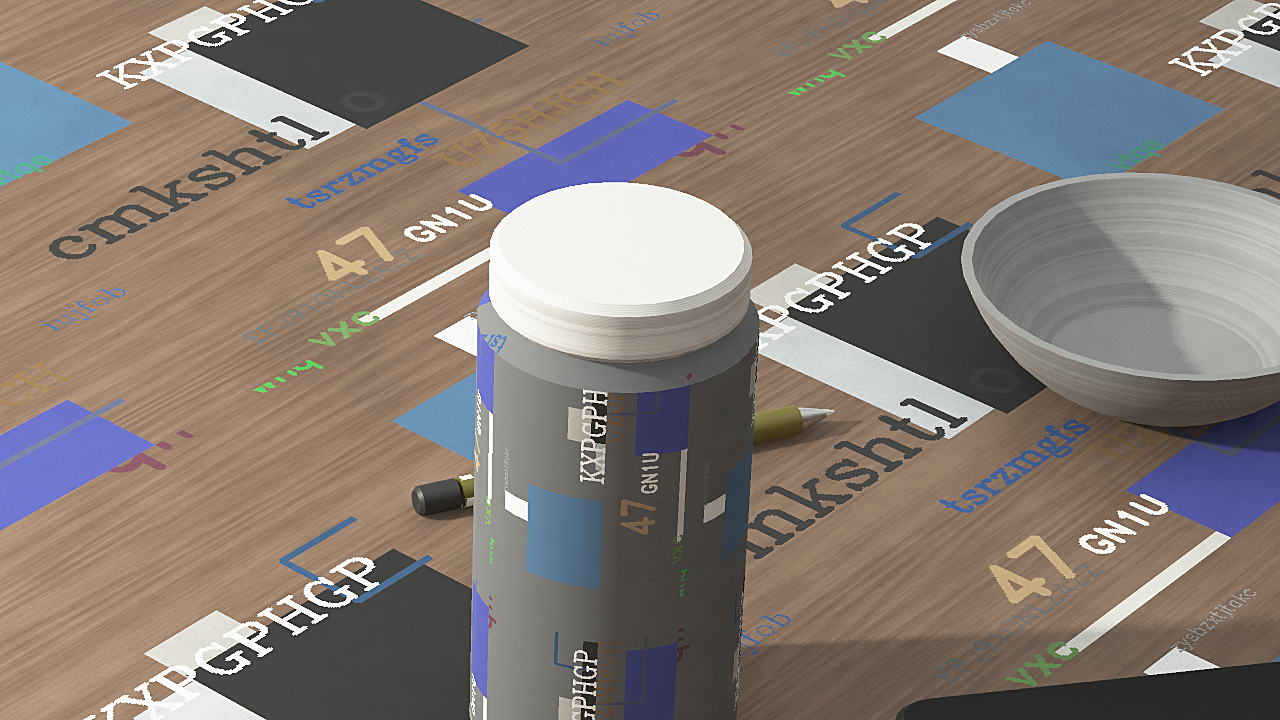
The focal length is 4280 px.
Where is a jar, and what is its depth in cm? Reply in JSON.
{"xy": [612, 458], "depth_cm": 95.6}
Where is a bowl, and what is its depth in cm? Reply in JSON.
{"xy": [1136, 293], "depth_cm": 121.1}
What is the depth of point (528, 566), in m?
0.978
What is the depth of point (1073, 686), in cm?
104.4
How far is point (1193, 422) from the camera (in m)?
1.146
